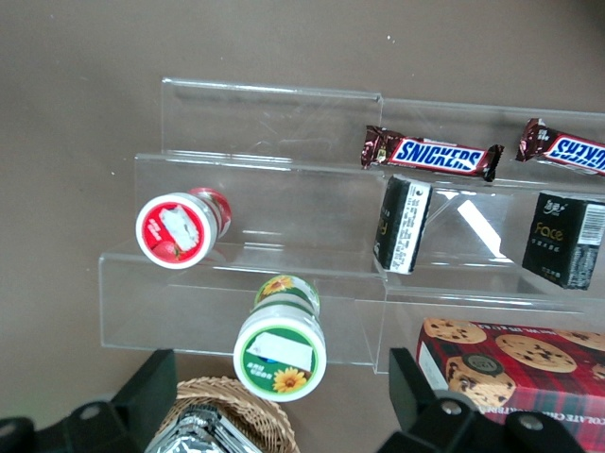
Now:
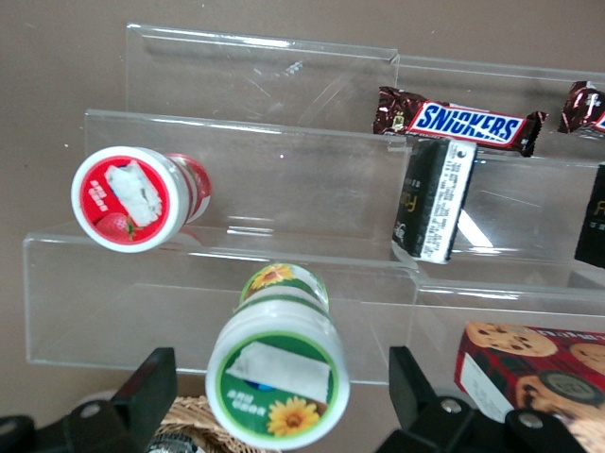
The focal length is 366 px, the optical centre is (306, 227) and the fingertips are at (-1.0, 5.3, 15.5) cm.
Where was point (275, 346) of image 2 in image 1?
[277, 334]
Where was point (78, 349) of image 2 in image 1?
[137, 337]
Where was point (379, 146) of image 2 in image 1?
[362, 179]
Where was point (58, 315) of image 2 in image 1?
[122, 312]
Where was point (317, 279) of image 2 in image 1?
[310, 287]
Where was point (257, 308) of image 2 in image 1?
[266, 309]
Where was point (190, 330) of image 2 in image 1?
[218, 323]
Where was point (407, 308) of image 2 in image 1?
[382, 304]
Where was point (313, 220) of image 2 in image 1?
[311, 237]
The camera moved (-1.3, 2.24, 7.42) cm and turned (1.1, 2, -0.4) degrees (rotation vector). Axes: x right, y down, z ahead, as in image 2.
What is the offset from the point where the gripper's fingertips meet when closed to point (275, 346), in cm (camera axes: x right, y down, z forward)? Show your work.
Same point in image 1: (277, 334)
Lens distortion: small
With the camera's turn undone = (277, 334) rotated by (-1.1, -2, 0.4) degrees = (263, 342)
Shift in x = 263 - 275 = -12 px
Pixels from centre = 263 - 306 = -43 px
Depth = (focal length · move right - pixels from centre · move ahead) / shift = (366 · (-1.3) - (-43) · 7.42) / (-12) = (-475.8 - (-319.06)) / (-12) = -156.74 / (-12) = 13.1 cm
Right of the camera = (x - centre x) · depth / focal length = (275 - 306) · 13.1 / 366 = -1.1 cm
Down from the camera = (y - centre y) · depth / focal length = (346 - 227) · 13.1 / 366 = 4.3 cm
From the fingertips = (right, down, depth) - fingertips = (-1.1, 4.3, 13.1) - (-1.0, 5.3, 15.5) = (-0.1, -1.0, -2.4) cm
Is that point where the fingertips would close? maybe
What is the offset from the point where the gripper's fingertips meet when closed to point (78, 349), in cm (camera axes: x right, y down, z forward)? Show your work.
Same point in image 1: (137, 337)
Lens distortion: small
With the camera's turn undone = (137, 337) rotated by (-1.1, -2, 0.4) degrees = (119, 345)
Shift in x = 119 - 78 = 41 px
Pixels from centre = 119 - 306 = -187 px
Depth = (focal length · move right - pixels from centre · move ahead) / shift = (366 · (-1.3) - (-187) · 7.42) / 41 = (-475.8 - (-1387.54)) / 41 = 911.74 / 41 = 22.2 cm
Right of the camera ≈ -14.0 cm
Down from the camera ≈ 7.6 cm
From the fingertips = (right, down, depth) - fingertips = (-14.0, 7.6, 22.2) - (-1.0, 5.3, 15.5) = (-13.0, 2.3, 6.7) cm
Is that point where the fingertips would close? no
